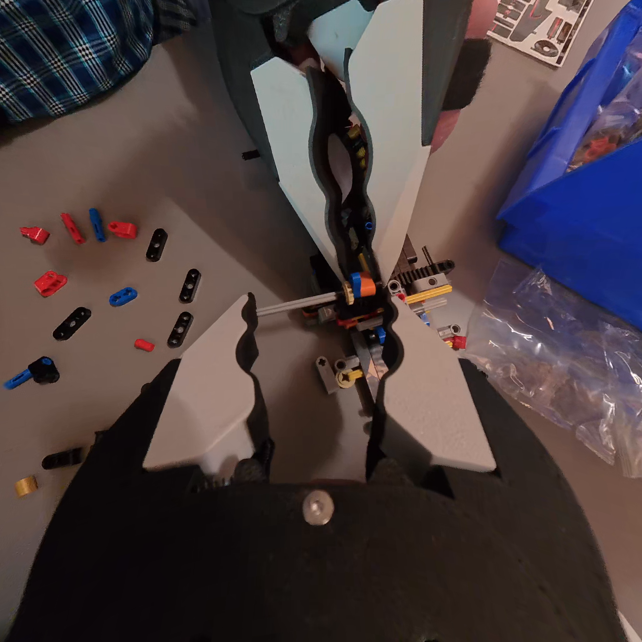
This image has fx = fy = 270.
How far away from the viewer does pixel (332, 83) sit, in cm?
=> 11.6 cm.
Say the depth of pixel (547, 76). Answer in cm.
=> 25.0 cm.
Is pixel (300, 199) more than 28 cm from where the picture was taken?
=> Nope.
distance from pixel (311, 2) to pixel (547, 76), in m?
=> 0.289 m.
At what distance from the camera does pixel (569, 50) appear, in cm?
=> 26.1 cm.
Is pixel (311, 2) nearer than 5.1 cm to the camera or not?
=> Nope.
